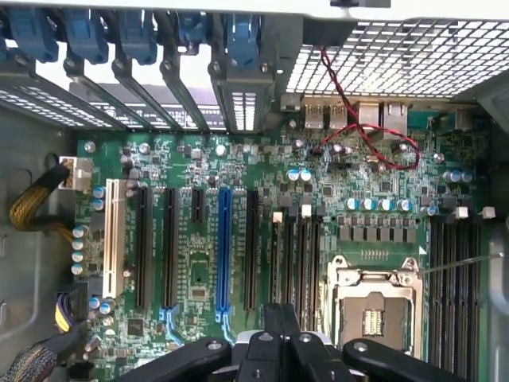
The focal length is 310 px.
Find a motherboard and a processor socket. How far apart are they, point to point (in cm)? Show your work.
Motherboard: pixel (200, 230), depth ≈ 24.1 cm
Processor socket: pixel (375, 305), depth ≈ 23.9 cm
Gap in the image plane ≈ 14.7 cm
Depth gap = 24.1 − 23.9 = 0.2 cm
Straight-line distance = √(gap in the image plane² + depth gap²) = √(14.7² + 0.2²) = 14.7 cm
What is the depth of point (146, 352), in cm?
23.9
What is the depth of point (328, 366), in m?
0.088
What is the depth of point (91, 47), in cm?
12.2
